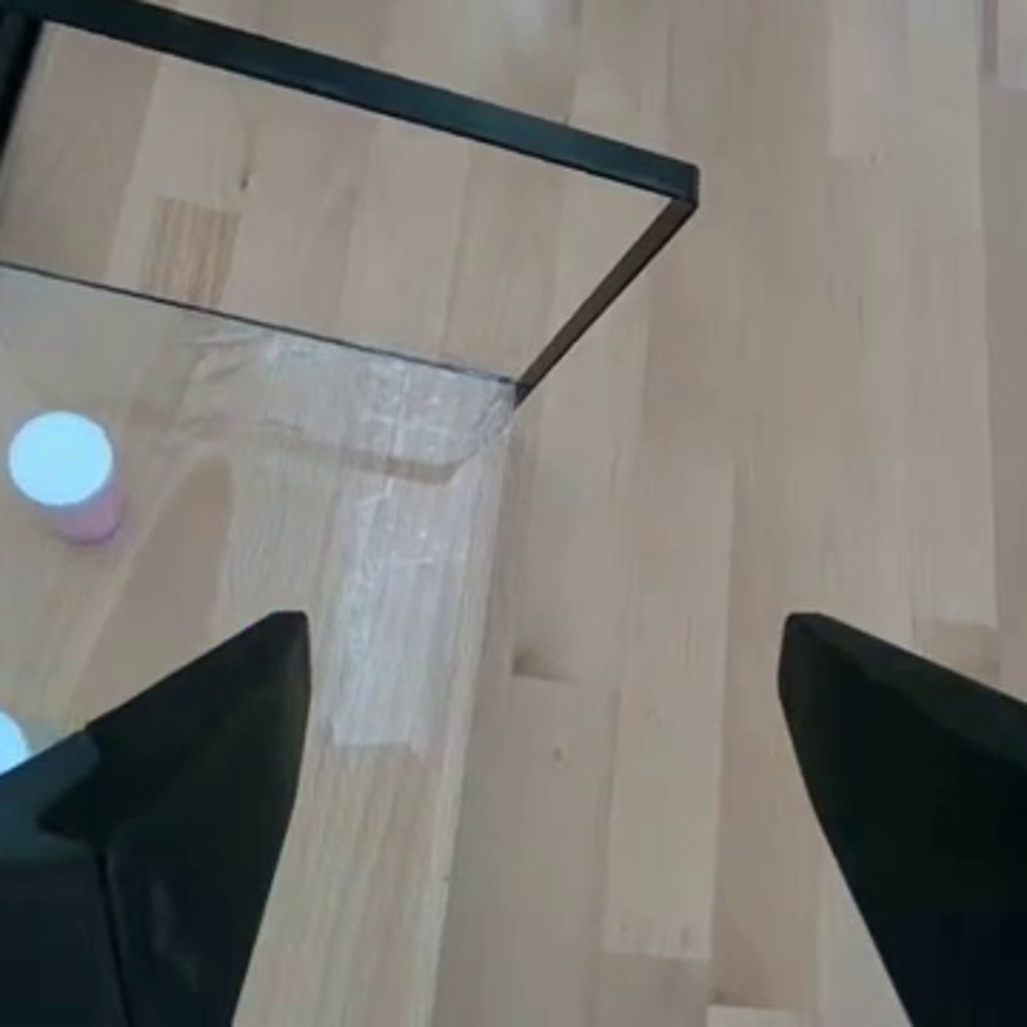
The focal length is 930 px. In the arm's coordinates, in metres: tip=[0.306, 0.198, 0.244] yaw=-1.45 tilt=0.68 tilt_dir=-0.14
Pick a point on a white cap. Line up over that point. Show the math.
White cap: at (61, 455)
Spot straight below the gripper: (346, 745)
Offset right in the picture ~ -0.086 m
Offset up in the picture ~ 0.071 m
Picture right, in the arm's axes = (cos(yaw), sin(yaw)) = (cos(-1.45), sin(-1.45)) = (0.121, -0.993)
Picture up, in the arm's axes = (-sin(yaw), cos(yaw)) = (0.993, 0.121)
Move = offset right * picture right + offset up * picture up = -0.086 * (0.121, -0.993) + 0.071 * (0.993, 0.121) = (0.060, 0.094) m
Goal = tip + move = (0.306, 0.198) + (0.060, 0.094) = (0.366, 0.292) m
Distance to move = sqrt(0.060**2 + 0.094**2) = 0.112 m
Lined up before moving (within 0.02 m)? 0.112 >= 0.02, so no
